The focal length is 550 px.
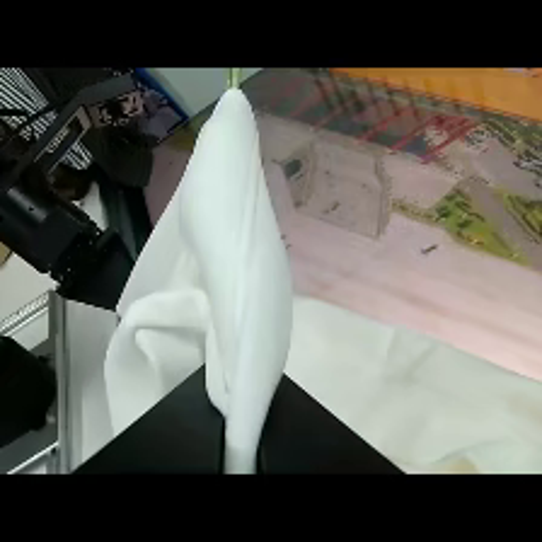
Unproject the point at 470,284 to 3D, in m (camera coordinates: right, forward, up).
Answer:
(0.212, 0.499, 0.015)

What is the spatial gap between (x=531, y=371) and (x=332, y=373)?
0.16 m

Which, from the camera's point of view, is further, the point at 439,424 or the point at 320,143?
the point at 320,143

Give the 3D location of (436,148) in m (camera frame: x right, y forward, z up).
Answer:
(0.232, 0.639, 0.175)

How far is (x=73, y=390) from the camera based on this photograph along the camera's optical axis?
698 mm

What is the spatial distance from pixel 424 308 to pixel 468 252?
2.76 inches

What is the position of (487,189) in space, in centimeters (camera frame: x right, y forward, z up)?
(25.4, 55.8, 11.1)

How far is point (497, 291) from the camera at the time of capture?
48.0 centimetres

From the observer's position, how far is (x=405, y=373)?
48.0 cm

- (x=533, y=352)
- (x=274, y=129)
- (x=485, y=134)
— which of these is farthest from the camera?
(x=274, y=129)

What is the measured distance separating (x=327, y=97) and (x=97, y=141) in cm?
38.4

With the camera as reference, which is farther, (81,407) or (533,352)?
(81,407)

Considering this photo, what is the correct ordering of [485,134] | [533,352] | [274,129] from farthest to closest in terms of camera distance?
[274,129] > [485,134] > [533,352]

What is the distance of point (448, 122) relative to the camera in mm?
660

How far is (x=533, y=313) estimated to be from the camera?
45.2 cm

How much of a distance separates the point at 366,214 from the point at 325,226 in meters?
0.05

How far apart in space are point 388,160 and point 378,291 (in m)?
0.20

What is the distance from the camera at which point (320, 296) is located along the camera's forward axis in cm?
58.6

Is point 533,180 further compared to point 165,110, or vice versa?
point 165,110

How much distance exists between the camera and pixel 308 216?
0.68m

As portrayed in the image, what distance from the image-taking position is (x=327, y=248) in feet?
2.06

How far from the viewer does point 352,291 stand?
22.37 inches

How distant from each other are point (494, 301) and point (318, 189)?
29.6 centimetres
